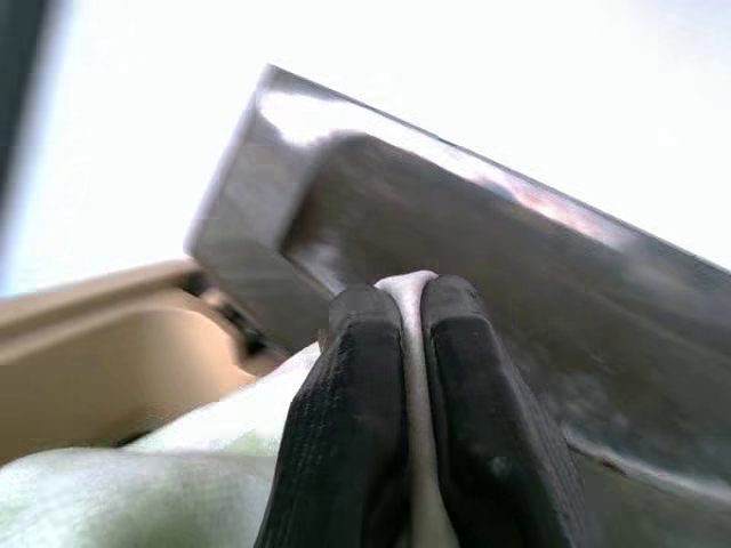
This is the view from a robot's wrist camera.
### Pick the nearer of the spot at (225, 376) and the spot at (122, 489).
the spot at (122, 489)

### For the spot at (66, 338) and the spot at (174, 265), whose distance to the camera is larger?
the spot at (174, 265)

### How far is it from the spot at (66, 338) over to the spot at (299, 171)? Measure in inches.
approximately 5.6 inches

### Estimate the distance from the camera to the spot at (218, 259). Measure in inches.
approximately 11.0 inches

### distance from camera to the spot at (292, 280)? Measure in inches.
approximately 10.7 inches

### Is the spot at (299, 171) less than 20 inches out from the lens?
yes

